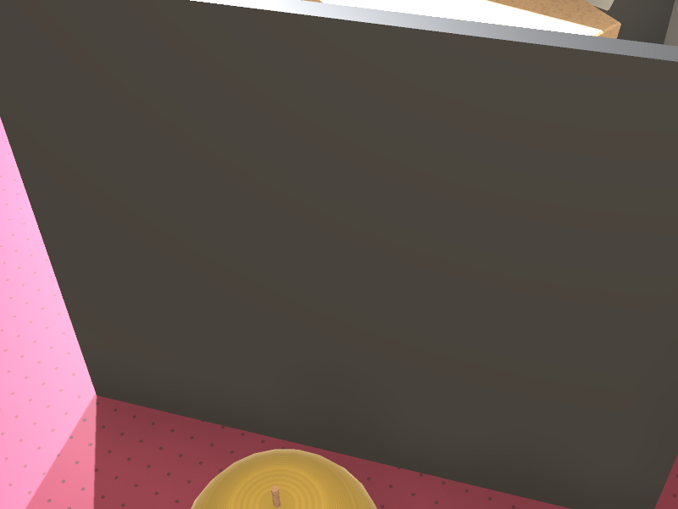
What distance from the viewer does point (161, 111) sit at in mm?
295

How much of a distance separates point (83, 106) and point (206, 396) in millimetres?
156

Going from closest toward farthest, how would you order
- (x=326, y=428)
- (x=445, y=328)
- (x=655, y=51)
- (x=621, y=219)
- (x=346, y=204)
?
(x=655, y=51) < (x=621, y=219) < (x=346, y=204) < (x=445, y=328) < (x=326, y=428)

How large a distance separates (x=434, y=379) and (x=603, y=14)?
0.558ft

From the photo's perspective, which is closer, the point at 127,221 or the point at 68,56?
the point at 68,56

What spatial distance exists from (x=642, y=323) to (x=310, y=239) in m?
0.117

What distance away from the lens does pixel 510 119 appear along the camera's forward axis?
0.258m

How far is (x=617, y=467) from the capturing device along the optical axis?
35.4 cm

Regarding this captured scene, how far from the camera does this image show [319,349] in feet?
1.173

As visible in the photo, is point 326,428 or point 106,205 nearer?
point 106,205

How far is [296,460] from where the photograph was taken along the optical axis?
32.5 centimetres

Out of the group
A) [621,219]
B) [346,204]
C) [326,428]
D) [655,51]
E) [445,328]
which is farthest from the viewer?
[326,428]

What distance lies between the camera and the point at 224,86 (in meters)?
0.281

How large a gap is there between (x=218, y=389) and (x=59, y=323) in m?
0.118

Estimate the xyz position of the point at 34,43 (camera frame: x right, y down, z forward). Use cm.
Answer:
(-10.0, -6.9, 29.1)

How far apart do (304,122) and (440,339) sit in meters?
0.103

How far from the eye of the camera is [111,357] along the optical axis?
1.331 feet

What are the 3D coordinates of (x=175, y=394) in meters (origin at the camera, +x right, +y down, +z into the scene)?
(-0.076, 0.065, 0.411)

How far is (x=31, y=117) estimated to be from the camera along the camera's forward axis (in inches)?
12.40

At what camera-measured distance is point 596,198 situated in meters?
0.269

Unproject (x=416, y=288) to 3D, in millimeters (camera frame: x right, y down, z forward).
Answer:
(28, 12, 317)

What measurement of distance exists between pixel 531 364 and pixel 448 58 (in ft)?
0.424
